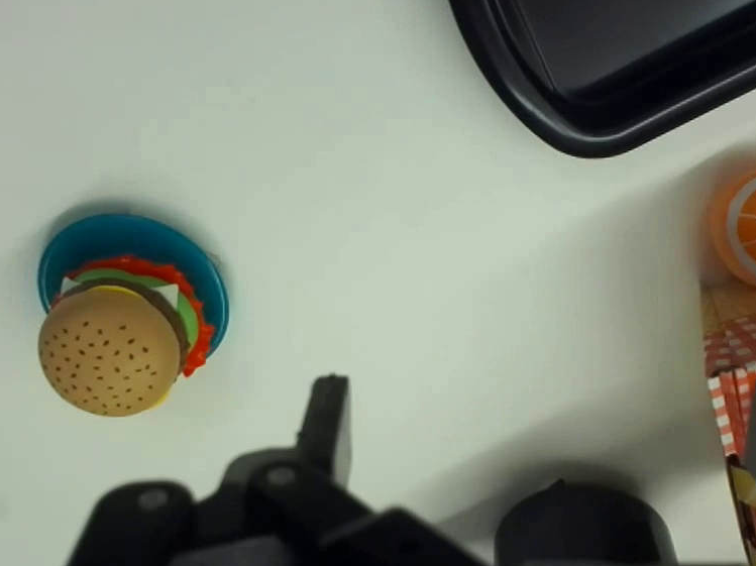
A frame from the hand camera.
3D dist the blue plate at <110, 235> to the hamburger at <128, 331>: 59 mm.
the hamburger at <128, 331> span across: 78 mm.
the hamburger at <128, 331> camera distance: 341 mm.
